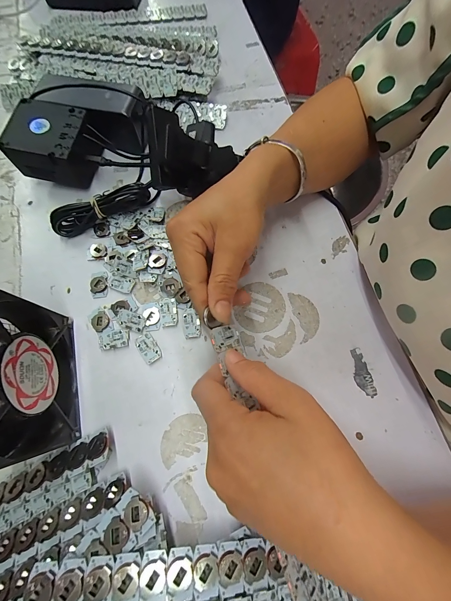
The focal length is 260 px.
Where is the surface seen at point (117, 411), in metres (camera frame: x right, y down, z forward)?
(-0.103, 0.106, 0.250)

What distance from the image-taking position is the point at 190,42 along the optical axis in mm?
378

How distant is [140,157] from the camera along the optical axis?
32.4 centimetres

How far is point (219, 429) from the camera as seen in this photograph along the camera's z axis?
0.142m

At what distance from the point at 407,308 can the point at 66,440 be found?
300 millimetres

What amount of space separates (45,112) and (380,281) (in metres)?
0.395

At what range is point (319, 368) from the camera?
25.8 cm

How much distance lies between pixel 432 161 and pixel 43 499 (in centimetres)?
40.3

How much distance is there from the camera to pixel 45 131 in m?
0.287

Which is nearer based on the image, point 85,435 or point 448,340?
point 448,340

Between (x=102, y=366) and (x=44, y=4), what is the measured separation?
62.6cm

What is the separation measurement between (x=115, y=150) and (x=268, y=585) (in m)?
0.437

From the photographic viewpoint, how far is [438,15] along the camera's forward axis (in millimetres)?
185

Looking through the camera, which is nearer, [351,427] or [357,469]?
[357,469]

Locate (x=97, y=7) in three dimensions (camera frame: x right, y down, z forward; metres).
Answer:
(-0.215, -0.489, 0.438)

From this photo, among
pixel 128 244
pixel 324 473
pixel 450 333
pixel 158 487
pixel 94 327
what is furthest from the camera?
pixel 128 244

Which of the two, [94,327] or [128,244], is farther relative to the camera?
[128,244]

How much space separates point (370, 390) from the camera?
248mm

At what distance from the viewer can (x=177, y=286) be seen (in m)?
0.276

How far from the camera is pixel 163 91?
33.6cm

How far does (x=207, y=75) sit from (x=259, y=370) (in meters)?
0.388

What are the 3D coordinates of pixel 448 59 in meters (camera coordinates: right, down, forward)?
(0.163, -0.176, 0.192)

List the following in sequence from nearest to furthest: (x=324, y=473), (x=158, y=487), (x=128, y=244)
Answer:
(x=324, y=473) < (x=158, y=487) < (x=128, y=244)
